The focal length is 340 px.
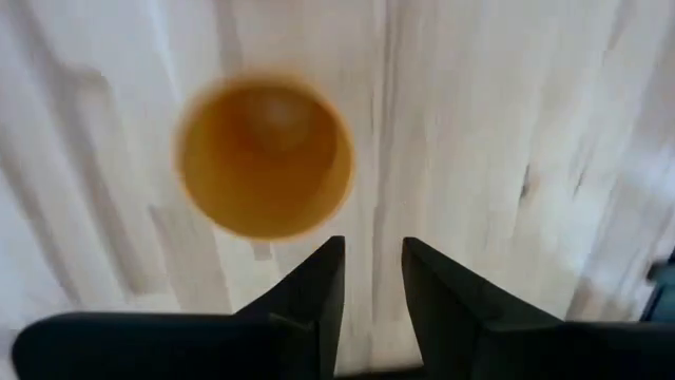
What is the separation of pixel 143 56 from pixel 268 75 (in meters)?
0.079

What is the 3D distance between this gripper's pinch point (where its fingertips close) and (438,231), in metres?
0.204

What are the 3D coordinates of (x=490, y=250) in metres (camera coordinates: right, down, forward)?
(0.137, 0.052, 0.310)

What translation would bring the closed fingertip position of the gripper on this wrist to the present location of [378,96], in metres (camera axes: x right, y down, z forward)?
(0.017, -0.088, 0.135)

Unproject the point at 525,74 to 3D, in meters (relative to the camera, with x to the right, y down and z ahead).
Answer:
(0.137, -0.088, 0.250)

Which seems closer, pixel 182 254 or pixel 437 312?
pixel 437 312

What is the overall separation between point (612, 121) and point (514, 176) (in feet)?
0.292

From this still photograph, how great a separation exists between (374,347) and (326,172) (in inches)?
8.54

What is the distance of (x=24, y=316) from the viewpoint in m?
0.290

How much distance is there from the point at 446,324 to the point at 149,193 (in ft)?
0.821

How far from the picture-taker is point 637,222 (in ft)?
1.039

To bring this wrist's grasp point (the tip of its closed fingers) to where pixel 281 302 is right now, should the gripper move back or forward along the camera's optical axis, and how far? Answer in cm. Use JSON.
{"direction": "back", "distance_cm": 4.6}

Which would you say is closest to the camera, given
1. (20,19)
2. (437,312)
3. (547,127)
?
(437,312)

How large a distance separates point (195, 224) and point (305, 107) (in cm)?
12.9

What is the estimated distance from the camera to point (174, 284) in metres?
0.294

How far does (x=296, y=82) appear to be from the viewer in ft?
0.761

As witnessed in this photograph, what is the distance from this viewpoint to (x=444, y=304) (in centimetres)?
7.2

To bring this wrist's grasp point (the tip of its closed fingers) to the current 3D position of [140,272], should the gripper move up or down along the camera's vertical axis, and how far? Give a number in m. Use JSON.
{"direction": "down", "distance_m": 0.048}

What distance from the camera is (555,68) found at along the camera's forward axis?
25.1cm

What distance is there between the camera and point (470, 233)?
0.986ft

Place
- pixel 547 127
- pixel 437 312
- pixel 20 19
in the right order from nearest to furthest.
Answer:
pixel 437 312 < pixel 20 19 < pixel 547 127

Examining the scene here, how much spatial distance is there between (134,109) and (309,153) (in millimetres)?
122

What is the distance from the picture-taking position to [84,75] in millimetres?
218

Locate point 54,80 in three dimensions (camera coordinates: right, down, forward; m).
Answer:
(-0.184, -0.072, 0.217)

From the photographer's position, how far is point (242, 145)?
9.16 inches

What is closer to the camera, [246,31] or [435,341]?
[435,341]

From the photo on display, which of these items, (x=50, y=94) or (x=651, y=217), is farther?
(x=651, y=217)
